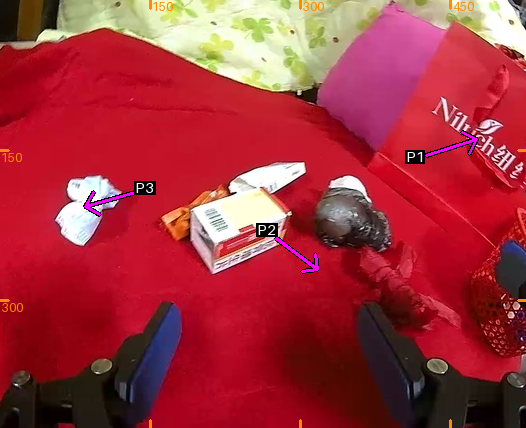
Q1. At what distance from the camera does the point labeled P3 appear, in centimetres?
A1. about 25.9 cm

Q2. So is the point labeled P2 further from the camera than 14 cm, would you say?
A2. yes

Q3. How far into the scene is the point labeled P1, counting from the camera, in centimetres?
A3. about 39.9 cm

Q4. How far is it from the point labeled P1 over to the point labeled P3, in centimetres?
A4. about 56.6 cm

